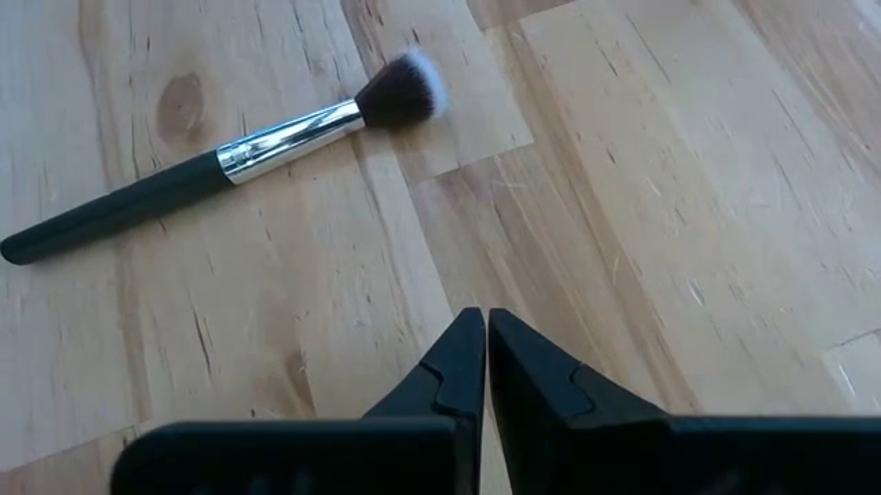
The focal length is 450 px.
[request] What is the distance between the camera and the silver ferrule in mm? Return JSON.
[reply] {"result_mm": 138}
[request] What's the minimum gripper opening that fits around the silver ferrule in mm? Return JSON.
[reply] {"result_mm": 11}
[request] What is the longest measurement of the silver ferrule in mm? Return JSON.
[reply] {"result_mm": 45}
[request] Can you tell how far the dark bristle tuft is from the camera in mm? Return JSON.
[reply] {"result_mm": 138}
